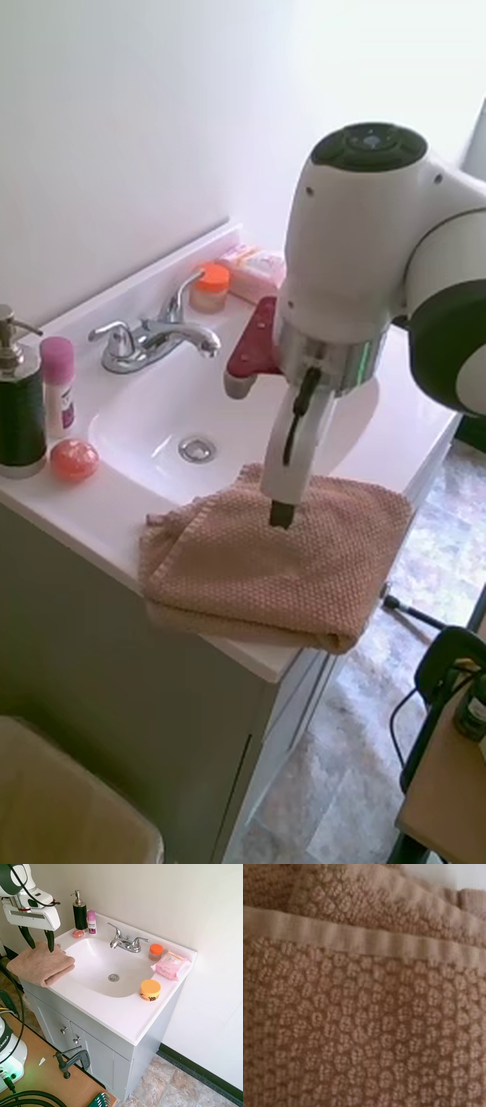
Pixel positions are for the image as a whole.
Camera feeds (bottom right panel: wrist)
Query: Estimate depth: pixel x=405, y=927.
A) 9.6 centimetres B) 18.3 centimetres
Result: B)
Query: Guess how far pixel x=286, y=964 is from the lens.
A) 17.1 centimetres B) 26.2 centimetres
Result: A)
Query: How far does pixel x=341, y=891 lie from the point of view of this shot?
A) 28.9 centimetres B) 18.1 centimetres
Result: B)
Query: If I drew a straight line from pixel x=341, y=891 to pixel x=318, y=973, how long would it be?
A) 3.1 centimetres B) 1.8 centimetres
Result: A)
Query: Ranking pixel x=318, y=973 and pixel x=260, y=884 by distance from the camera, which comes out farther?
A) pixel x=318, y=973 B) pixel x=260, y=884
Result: B)
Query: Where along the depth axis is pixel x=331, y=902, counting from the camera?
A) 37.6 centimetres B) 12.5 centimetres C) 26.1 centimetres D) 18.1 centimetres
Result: D)
